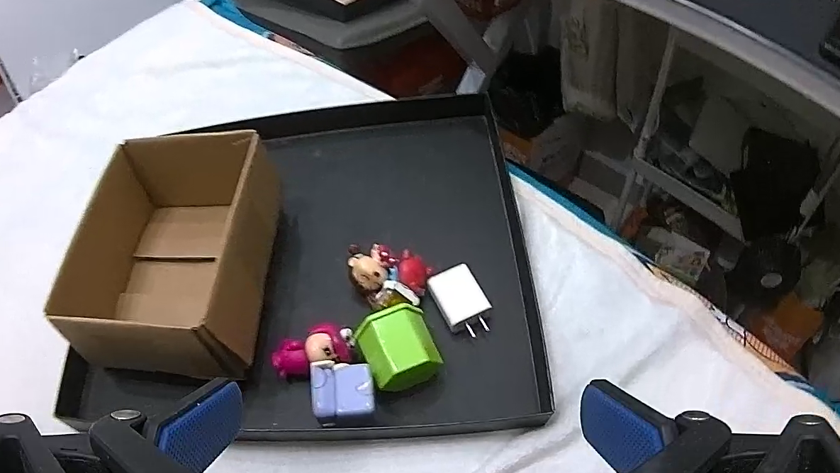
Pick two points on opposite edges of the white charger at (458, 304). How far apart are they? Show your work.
Physical size ≈ 3.7 cm
Endpoints: (442, 313), (482, 291)
Apparent size = √((482 − 442)² + (313 − 291)²) = 46 px
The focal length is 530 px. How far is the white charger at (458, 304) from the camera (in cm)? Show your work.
Distance = focal length × physical size / apparent size = 530 × 3.7 / 46 = 42.6 cm
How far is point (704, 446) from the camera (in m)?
0.074
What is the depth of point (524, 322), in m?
0.422
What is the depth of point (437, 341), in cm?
41.7
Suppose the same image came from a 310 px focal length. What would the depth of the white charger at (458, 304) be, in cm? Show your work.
Distance = focal length × physical size / apparent size = 310 × 3.7 / 46 = 24.9 cm
